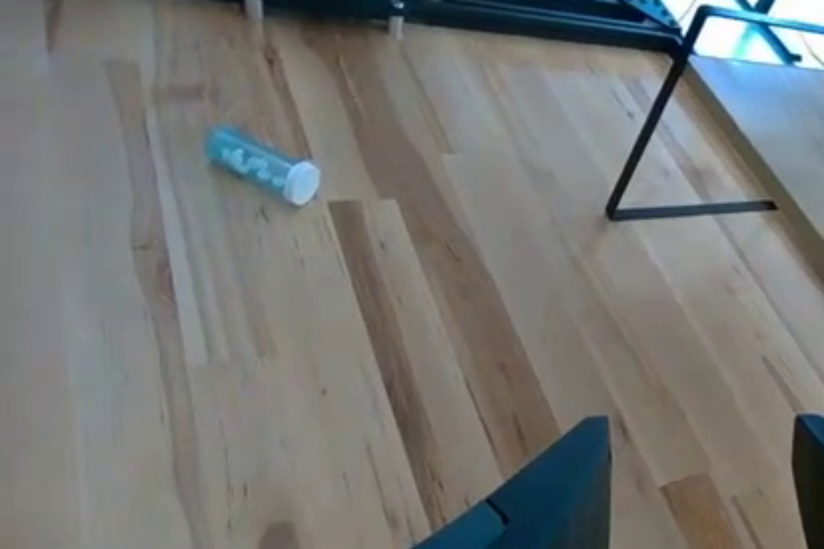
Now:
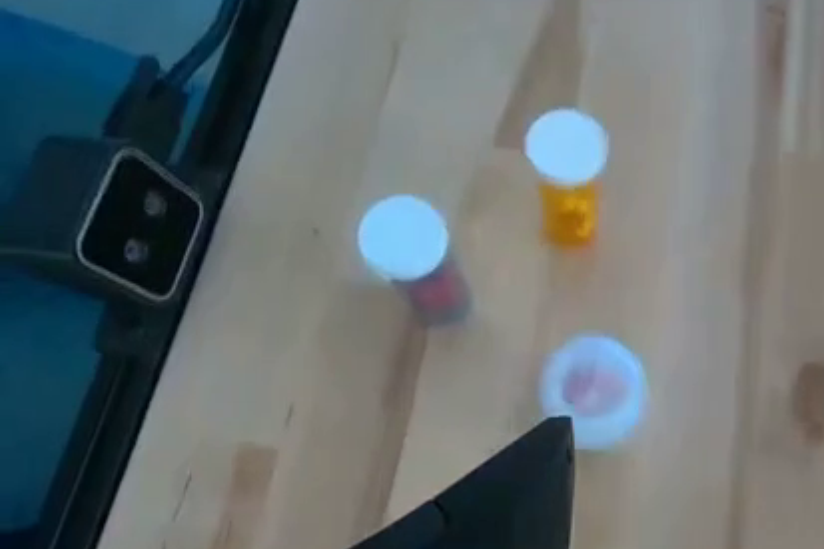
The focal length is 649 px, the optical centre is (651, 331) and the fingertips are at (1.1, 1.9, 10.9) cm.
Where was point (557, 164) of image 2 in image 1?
out of view
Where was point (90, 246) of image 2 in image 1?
out of view
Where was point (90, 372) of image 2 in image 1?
out of view
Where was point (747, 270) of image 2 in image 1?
[181, 472]
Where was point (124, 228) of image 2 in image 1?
out of view
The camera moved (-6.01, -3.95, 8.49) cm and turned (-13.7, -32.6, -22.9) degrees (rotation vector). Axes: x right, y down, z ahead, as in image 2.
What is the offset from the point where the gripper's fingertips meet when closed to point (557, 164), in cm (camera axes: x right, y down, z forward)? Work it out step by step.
Same point in image 1: out of view, so can't triangulate
Depth by eye ≈ 21.3 cm
Right of the camera = (x − centre x) × depth / focal length = (557 − 651) × 21.3 / 649 = -3.1 cm
Down from the camera = (y − centre y) × depth / focal length = (164 − 331) × 21.3 / 649 = -5.5 cm
Offset = (right, down, depth) − fingertips = (-3.1, -5.5, 21.3) − (1.1, 1.9, 10.9) = (-4.2, -7.4, 10.4) cm
Is that point where the fingertips would close? no
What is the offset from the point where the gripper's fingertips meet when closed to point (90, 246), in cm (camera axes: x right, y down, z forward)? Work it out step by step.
Same point in image 1: out of view, so can't triangulate
Depth by eye ≈ 20.2 cm
Right of the camera ≈ -17.7 cm
Down from the camera ≈ -2.7 cm
Offset = (right, down, depth) − fingertips = (-17.7, -2.7, 20.2) − (1.1, 1.9, 10.9) = (-18.8, -4.6, 9.3) cm
Is that point where the fingertips would close? no
